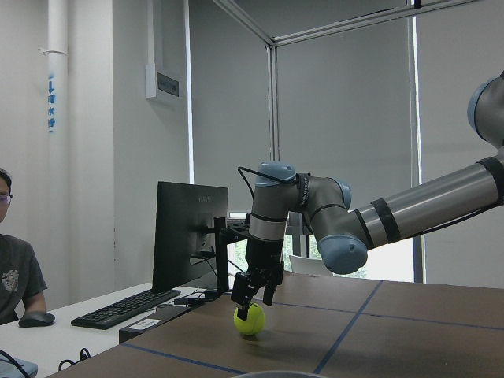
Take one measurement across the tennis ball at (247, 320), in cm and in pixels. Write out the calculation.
Real size ≈ 6.7 cm
Opposite edges: (234, 325), (264, 315)
Size in the image = sqrt((264 - 234)^2 + (325 - 315)^2) = 32 px
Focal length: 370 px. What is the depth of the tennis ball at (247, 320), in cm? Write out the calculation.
Depth = focal length * real size / size in the image = 370 * 6.7 / 32 = 77.5 cm
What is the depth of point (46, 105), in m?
2.526
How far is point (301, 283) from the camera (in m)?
1.239
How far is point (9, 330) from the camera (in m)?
1.119
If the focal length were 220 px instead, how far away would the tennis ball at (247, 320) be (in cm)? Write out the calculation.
Depth = focal length * real size / size in the image = 220 * 6.7 / 32 = 46.1 cm
